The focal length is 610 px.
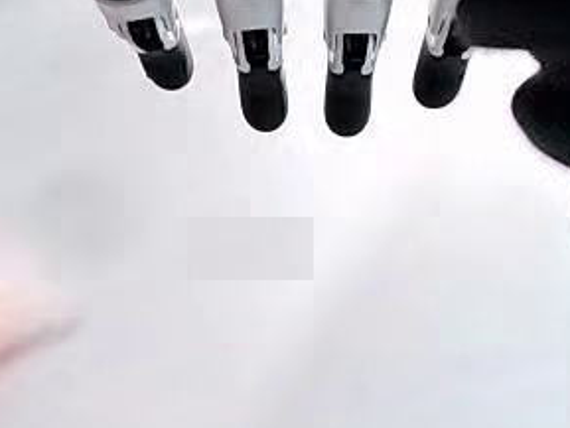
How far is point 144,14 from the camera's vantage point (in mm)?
168

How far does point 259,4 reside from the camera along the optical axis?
0.177m

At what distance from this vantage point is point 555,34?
0.061 m

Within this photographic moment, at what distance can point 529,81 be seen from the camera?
0.271 ft

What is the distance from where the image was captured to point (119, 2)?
16.2cm
